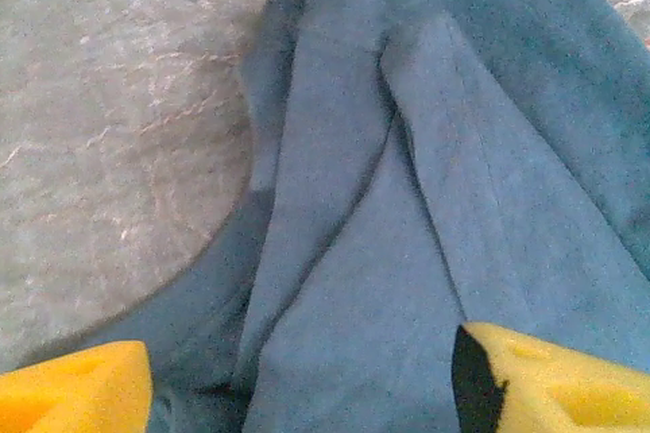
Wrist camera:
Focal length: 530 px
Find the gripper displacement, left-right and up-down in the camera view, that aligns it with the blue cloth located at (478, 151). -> 2.1 in to the right and 0.1 in up
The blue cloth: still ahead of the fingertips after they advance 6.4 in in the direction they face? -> No
